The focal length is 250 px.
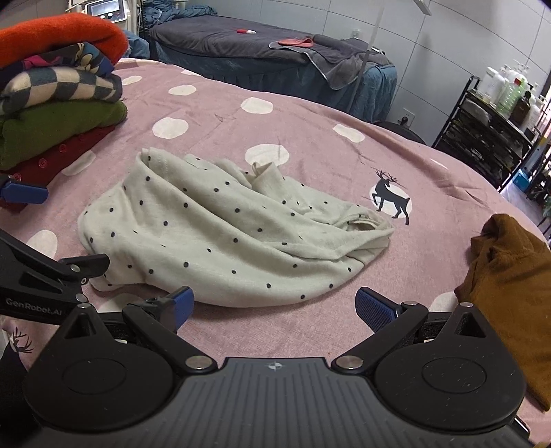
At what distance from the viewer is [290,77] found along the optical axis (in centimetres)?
86.6

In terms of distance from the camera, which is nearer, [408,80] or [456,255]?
[456,255]

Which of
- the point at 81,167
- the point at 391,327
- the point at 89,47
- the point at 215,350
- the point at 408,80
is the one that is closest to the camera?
the point at 391,327

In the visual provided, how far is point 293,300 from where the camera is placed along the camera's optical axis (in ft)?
0.753

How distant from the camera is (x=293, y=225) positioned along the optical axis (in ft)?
0.805

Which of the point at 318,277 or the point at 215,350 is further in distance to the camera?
the point at 318,277

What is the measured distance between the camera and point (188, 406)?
0.131ft

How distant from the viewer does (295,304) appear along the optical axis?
23.6cm

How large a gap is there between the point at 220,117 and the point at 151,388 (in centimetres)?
49.8

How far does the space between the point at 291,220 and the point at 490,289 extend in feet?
0.744

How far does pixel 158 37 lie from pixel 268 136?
144.8 centimetres

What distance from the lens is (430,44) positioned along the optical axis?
0.920m

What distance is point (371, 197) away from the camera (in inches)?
13.76

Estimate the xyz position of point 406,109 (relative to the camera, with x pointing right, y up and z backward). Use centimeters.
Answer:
(75.5, 67.0, -124.2)

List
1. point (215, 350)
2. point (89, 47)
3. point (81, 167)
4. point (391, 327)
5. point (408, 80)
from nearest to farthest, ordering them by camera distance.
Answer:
point (391, 327), point (215, 350), point (89, 47), point (81, 167), point (408, 80)

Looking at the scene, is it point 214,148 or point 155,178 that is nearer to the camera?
point 155,178

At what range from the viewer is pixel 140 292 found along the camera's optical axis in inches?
8.77

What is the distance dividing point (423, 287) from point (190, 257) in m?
0.244

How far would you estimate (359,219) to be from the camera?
297 mm

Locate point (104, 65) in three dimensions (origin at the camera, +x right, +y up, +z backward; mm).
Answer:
(-280, 259, -287)

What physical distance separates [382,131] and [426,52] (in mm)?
1056

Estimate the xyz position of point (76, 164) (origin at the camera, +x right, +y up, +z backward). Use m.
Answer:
(-0.345, 0.104, -0.337)

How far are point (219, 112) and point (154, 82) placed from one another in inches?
10.68
